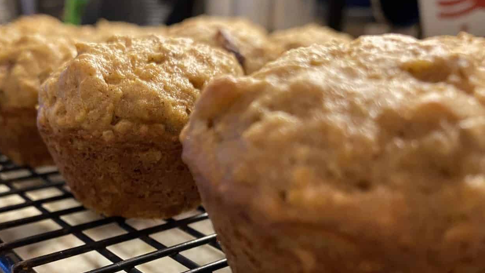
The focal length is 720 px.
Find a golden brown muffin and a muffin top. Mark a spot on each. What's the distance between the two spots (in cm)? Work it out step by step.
Golden brown muffin: pixel (129, 122), depth ~ 22.0 cm
Muffin top: pixel (130, 86), depth ~ 21.8 cm
Gap across the image ~ 1.1 cm
Depth gap = 22.0 - 21.8 = 0.2 cm
Total distance = sqrt(gap across the image**2 + depth gap**2) = sqrt(1.1**2 + 0.2**2) = 1.1 cm
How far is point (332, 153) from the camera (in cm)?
15.6
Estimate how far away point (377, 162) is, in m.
0.155
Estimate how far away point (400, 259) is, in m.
0.157
